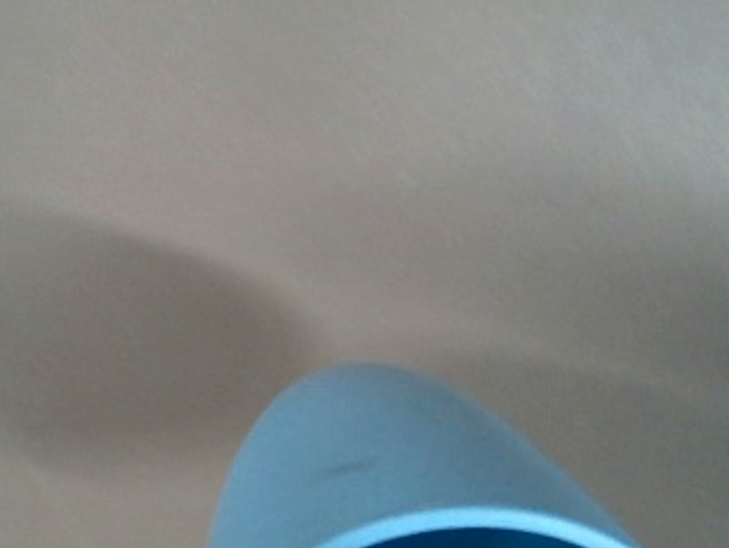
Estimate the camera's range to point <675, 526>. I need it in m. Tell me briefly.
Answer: The distance between the lens and point <675, 526> is 0.309 meters.
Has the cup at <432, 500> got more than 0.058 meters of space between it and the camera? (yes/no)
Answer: Yes
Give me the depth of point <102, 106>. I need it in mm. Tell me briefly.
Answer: Point <102, 106> sits 251 millimeters from the camera.
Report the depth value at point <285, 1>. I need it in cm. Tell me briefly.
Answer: Relative to the camera, point <285, 1> sits at a depth of 25.1 centimeters.
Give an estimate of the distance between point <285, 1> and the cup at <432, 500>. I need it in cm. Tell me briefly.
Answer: The vector from point <285, 1> to the cup at <432, 500> has a length of 17.4 centimeters.
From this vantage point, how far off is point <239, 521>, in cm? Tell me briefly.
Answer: Point <239, 521> appears at a camera distance of 14.8 centimeters.
